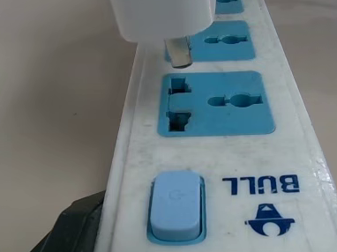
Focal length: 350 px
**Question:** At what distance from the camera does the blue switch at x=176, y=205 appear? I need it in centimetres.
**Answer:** Around 7.6 centimetres

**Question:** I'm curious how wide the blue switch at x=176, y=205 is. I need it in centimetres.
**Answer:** Around 1.2 centimetres

